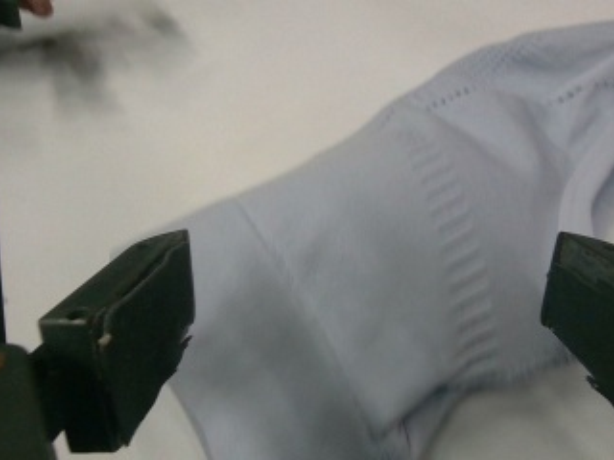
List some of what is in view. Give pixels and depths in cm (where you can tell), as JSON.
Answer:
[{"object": "garment", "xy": [417, 259]}, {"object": "desk", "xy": [208, 106], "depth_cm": 31.8}]

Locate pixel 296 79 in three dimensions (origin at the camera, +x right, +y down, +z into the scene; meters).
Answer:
(-0.008, -0.117, 0.325)

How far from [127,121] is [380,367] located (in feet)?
0.866

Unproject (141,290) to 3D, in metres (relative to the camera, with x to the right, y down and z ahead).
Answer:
(-0.029, 0.011, 0.074)

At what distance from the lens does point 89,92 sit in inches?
13.87

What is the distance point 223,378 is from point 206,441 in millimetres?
25

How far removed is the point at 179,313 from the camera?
0.088 meters

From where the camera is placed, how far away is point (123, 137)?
12.12 inches

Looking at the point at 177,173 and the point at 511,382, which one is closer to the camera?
the point at 511,382

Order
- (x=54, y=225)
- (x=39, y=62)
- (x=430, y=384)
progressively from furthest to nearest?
1. (x=39, y=62)
2. (x=54, y=225)
3. (x=430, y=384)

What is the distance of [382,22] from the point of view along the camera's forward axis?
1.195ft

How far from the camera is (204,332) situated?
0.598 feet

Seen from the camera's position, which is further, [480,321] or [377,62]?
[377,62]

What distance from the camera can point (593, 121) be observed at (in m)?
0.195

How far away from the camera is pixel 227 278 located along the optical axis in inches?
7.41

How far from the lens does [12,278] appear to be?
0.239 meters

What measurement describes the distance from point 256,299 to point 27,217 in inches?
7.09

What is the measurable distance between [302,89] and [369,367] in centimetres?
22.3
